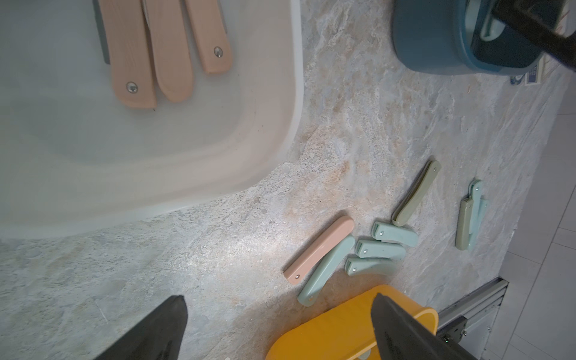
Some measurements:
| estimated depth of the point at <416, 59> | 0.19 meters |
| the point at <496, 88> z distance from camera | 0.30 meters |
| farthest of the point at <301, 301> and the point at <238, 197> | the point at <301, 301> |
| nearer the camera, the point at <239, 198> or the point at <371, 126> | the point at <239, 198> |
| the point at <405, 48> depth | 0.19 meters |
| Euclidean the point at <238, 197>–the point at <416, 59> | 0.21 meters |
